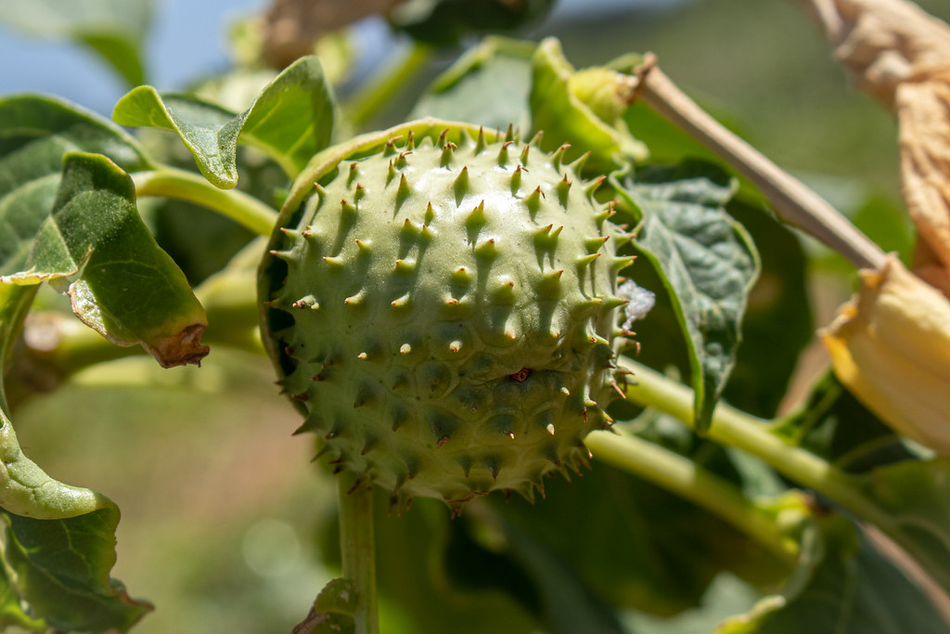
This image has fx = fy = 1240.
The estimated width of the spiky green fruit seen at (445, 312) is 3.6 cm.
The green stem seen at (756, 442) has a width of 0.4 cm.
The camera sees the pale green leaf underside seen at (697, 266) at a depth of 13.8 cm.
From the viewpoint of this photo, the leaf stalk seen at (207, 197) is 13.8 cm away.
